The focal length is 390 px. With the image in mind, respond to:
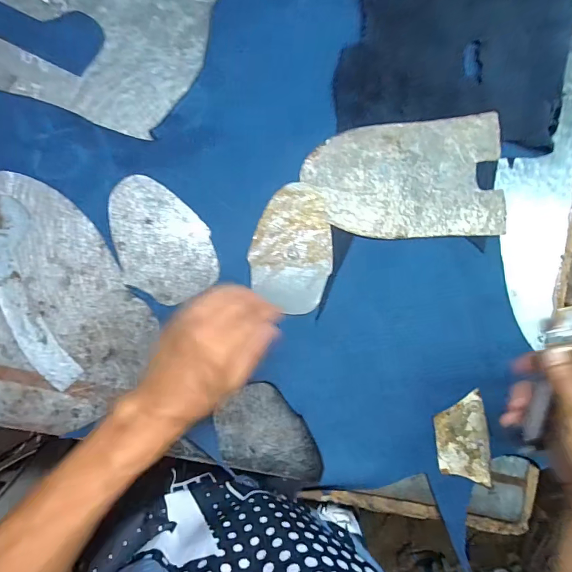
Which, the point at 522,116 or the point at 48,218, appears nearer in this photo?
the point at 48,218

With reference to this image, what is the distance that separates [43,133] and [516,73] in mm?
554

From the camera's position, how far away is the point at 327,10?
463 mm

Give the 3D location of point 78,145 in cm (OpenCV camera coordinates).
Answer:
(-22.6, -15.3, 42.8)

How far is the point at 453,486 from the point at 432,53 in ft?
1.720

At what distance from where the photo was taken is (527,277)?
50.2 cm

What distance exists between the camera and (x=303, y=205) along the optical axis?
1.502ft

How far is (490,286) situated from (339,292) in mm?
192

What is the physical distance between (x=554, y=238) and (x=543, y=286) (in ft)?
0.215

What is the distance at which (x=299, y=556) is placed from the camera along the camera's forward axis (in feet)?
0.964

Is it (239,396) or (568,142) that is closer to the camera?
(239,396)

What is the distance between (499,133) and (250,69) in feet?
1.035

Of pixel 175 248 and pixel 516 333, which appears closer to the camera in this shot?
pixel 175 248

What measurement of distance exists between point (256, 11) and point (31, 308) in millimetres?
417

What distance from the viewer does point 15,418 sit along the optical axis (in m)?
0.417

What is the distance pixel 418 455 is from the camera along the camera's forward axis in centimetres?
46.9

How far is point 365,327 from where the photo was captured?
464 millimetres

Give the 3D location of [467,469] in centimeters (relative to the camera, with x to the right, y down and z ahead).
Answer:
(21.8, 22.0, 47.4)

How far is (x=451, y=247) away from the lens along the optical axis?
1.595 ft

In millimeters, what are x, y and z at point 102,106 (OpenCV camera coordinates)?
(-203, -199, 437)

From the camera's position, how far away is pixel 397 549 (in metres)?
1.407
